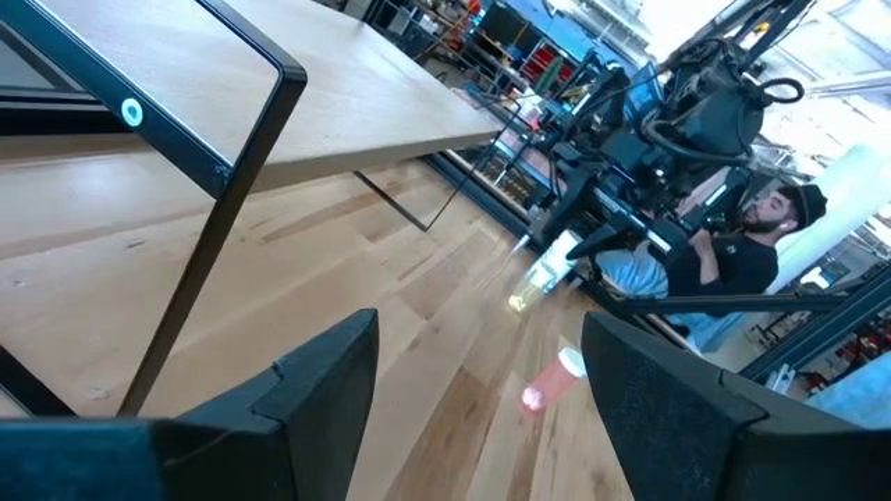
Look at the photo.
The pink bottle is positioned to the gripper's right.
Depth-wise, along the approach, the pink bottle lies in front of the fingers by 8.6 in.
